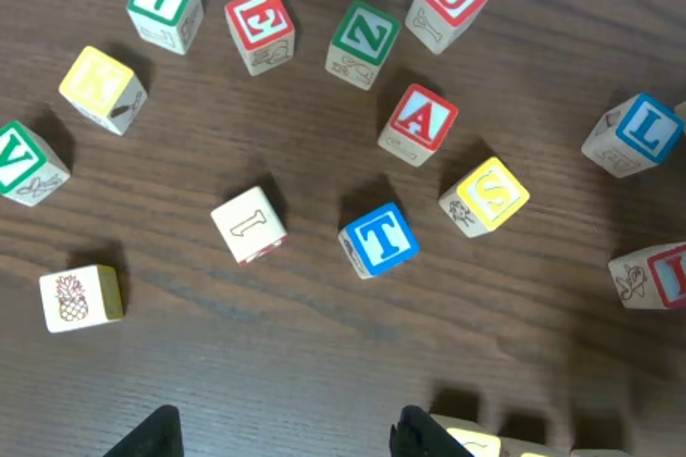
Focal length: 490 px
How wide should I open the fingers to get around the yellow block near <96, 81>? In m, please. 0.029 m
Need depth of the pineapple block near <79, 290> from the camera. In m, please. 0.247 m
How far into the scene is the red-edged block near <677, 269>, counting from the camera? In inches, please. 10.1 in
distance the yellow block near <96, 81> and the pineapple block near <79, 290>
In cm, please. 11.1 cm
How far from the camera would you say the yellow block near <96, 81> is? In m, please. 0.257 m
